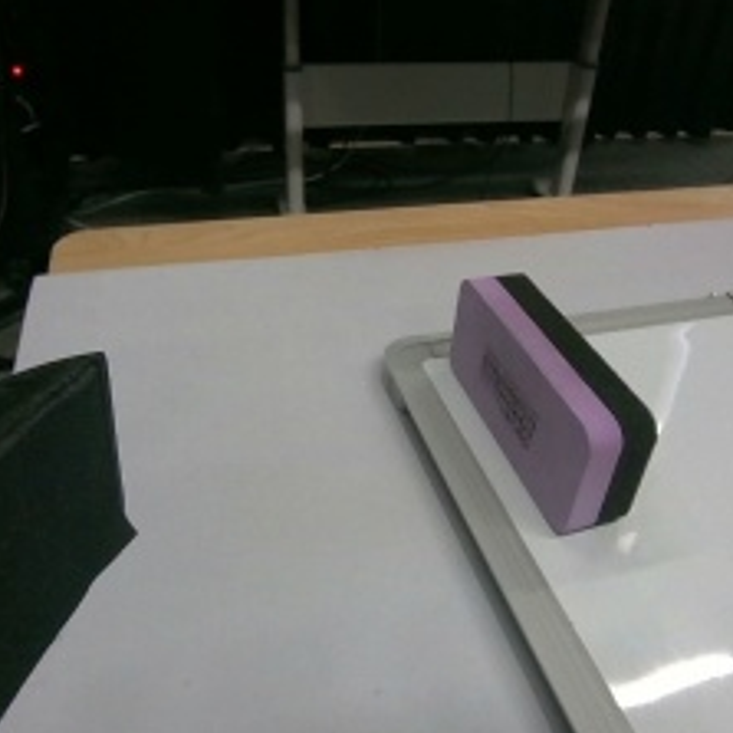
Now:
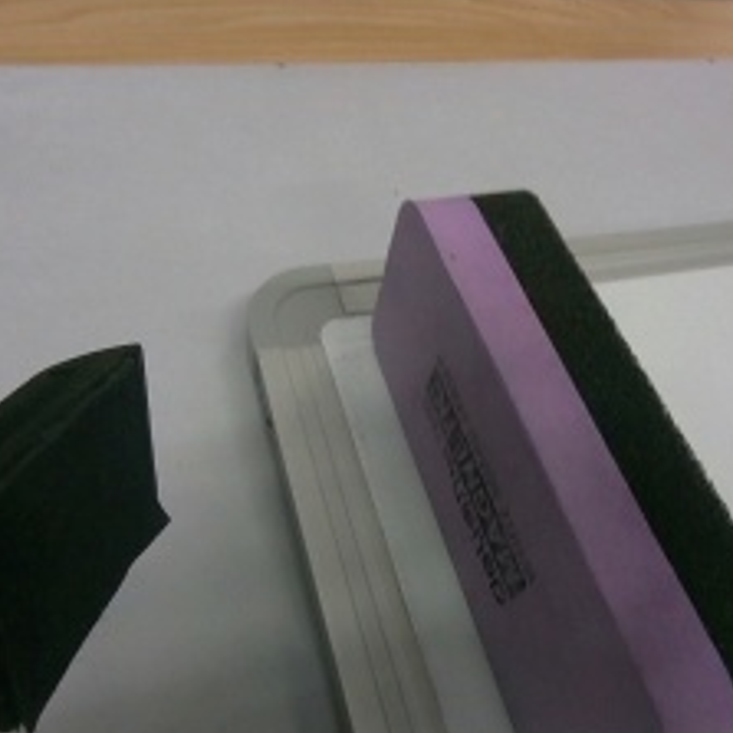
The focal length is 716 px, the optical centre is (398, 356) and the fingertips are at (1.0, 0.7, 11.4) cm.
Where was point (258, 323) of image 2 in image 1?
[390, 360]
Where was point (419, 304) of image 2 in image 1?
[474, 325]
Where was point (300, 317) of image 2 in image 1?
[411, 358]
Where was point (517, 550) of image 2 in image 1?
[531, 412]
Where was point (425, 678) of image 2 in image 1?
[495, 496]
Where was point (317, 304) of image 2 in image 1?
[419, 352]
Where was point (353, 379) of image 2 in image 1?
[442, 383]
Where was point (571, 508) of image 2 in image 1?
[548, 373]
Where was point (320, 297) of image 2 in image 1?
[420, 349]
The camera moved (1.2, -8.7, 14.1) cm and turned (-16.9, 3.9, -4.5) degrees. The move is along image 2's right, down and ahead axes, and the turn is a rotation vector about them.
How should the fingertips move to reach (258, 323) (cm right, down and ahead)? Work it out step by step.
Same point in image 1: (390, 360)
Lens distortion: small
With the camera's turn undone = (390, 360) rotated by (16.9, -3.9, 4.5) degrees = (348, 140)
Disparity in y = 140 - 323 = -183 px
Pixels from centre = 140 - 356 = -216 px
Depth = (focal length * move down - pixels from centre * move ahead) / disparity = (716 * (-8.7) - (-216) * 14.1) / (-183) = (-6229.2 - (-3045.6)) / (-183) = -3183.6 / (-183) = 17.4 cm
Right of the camera = (x - centre x) * depth / focal length = (258 - 398) * 17.4 / 716 = -3.4 cm
Down from the camera = (y - centre y) * depth / focal length = (323 - 356) * 17.4 / 716 = -0.8 cm
From the fingertips = (right, down, depth) - fingertips = (-3.4, -0.8, 17.4) - (1.0, 0.7, 11.4) = (-4.4, -1.5, 6.0) cm
Between the fingers? no
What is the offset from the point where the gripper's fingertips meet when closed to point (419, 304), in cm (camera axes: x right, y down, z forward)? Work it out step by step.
Same point in image 1: (474, 325)
Lens distortion: small
With the camera's turn undone = (474, 325) rotated by (16.9, -3.9, 4.5) degrees = (439, 110)
Disparity in y = 110 - 304 = -194 px
Pixels from centre = 110 - 356 = -246 px
Depth = (focal length * move down - pixels from centre * move ahead) / disparity = (716 * (-8.7) - (-246) * 14.1) / (-194) = (-6229.2 - (-3468.6)) / (-194) = -2760.6 / (-194) = 14.2 cm
Right of the camera = (x - centre x) * depth / focal length = (419 - 398) * 14.2 / 716 = 0.4 cm
Down from the camera = (y - centre y) * depth / focal length = (304 - 356) * 14.2 / 716 = -1.0 cm
From the fingertips = (right, down, depth) - fingertips = (0.4, -1.0, 14.2) - (1.0, 0.7, 11.4) = (-0.6, -1.7, 2.8) cm
Between the fingers? no
